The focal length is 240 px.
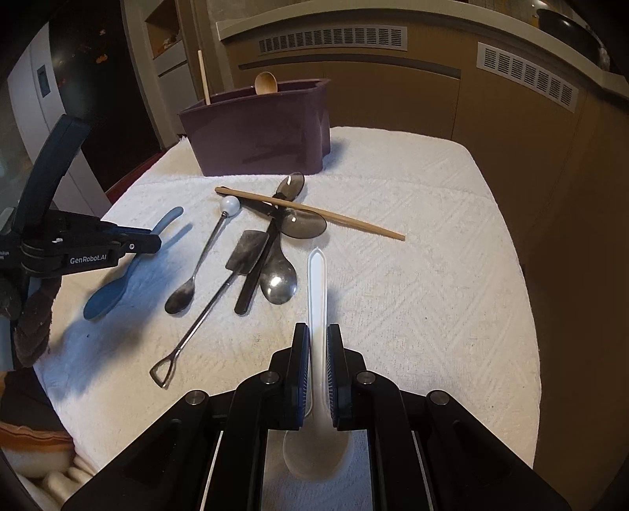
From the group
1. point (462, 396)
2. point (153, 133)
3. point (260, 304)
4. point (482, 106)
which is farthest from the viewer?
point (153, 133)

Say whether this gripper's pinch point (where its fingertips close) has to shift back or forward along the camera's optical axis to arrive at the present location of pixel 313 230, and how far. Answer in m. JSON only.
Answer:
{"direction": "forward", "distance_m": 0.066}

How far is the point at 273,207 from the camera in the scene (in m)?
0.228

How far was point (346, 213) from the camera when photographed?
22.9 centimetres

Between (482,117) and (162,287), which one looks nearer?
(162,287)

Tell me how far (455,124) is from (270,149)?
0.585 m

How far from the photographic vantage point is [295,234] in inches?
7.82

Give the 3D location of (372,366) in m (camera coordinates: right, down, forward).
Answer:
(0.035, 0.062, 0.141)

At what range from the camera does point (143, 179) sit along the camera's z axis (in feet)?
1.168

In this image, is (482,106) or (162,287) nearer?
(162,287)

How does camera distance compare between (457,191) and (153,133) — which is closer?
(457,191)

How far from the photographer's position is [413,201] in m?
0.232

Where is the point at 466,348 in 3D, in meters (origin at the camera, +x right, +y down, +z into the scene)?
(0.105, 0.057, 0.138)

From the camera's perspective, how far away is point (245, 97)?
0.204 m

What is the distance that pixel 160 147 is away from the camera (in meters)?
1.871

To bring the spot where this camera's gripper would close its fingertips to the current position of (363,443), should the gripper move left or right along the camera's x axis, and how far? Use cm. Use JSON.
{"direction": "right", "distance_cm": 2.6}

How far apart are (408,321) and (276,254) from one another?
0.115 meters

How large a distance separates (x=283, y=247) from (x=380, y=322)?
0.340 ft

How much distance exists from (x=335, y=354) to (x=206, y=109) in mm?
289

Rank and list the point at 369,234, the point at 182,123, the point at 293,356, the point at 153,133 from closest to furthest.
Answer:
1. the point at 293,356
2. the point at 369,234
3. the point at 182,123
4. the point at 153,133

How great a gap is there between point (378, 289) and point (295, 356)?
0.102m

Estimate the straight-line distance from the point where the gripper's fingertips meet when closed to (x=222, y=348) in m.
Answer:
0.075

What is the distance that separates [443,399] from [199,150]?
354mm

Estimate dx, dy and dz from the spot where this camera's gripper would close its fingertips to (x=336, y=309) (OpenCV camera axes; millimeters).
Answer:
(14, -6, 39)

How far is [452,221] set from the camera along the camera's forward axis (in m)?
0.211

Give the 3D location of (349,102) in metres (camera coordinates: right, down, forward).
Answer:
(0.114, -0.549, 0.671)

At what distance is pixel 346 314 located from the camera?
0.166m
